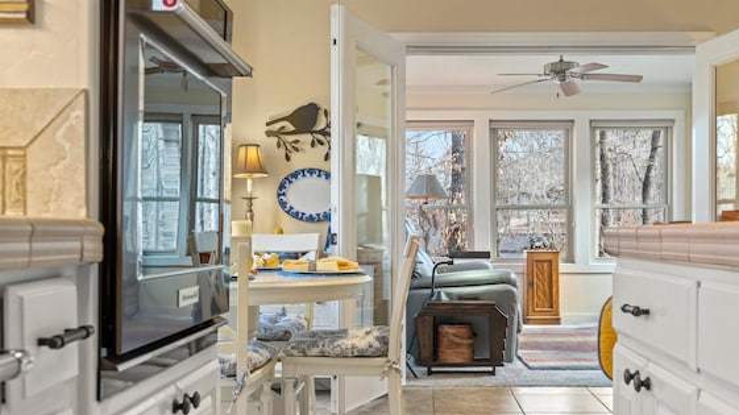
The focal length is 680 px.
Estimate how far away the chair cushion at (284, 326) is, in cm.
311.3
